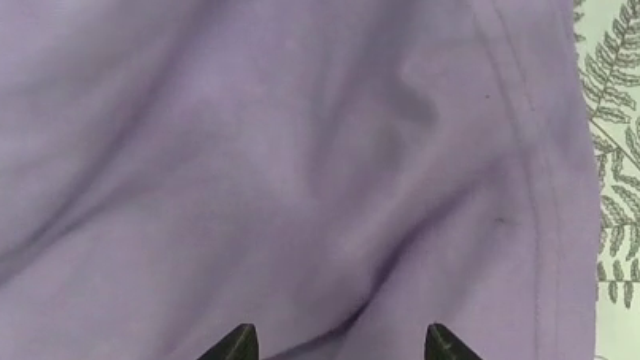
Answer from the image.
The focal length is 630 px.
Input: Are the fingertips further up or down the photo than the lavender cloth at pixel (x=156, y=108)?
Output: down
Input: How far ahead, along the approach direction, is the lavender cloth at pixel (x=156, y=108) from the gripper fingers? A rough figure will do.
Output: 7 centimetres
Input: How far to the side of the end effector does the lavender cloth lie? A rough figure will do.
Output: 5 centimetres to the left
